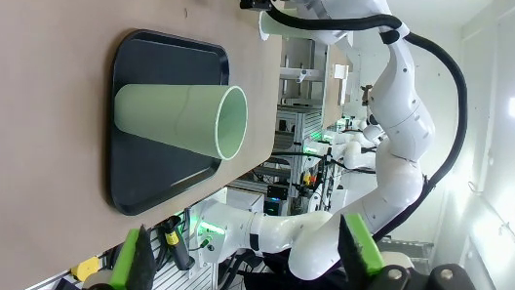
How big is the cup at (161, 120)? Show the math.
Real span ≈ 17.0 cm
Endpoints: (114, 120), (245, 122)
Apparent span = √((245 − 114)² + (122 − 120)²) = 131 px
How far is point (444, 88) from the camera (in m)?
4.600
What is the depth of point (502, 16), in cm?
288.5
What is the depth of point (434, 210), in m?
4.562
